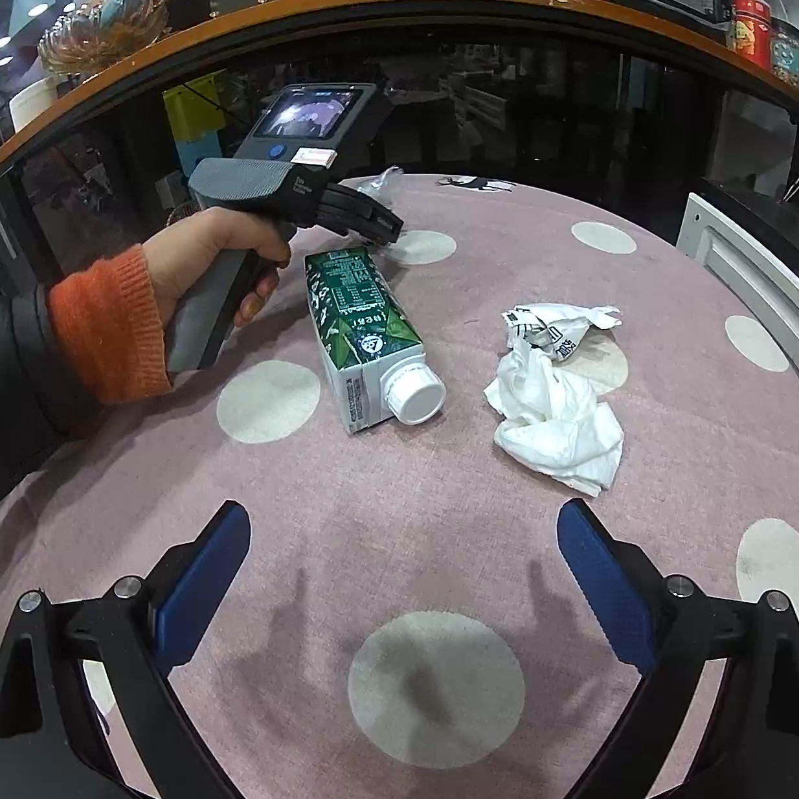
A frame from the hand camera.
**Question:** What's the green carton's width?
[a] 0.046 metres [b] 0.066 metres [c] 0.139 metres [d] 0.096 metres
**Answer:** a

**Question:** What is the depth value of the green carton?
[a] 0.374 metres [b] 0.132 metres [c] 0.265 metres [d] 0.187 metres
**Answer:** d

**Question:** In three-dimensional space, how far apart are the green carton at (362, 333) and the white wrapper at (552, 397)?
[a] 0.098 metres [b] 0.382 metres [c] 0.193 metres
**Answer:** a

